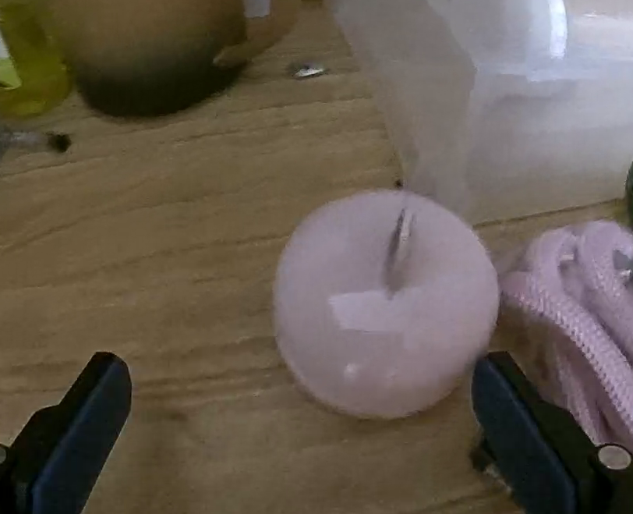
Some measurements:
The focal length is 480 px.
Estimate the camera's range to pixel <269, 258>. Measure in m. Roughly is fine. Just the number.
0.16
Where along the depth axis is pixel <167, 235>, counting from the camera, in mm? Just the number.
166
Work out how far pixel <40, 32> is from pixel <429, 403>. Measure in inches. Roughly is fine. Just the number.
9
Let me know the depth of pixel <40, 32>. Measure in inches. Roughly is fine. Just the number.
7
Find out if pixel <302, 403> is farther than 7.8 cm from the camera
yes
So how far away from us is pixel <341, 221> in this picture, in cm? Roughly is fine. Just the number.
12
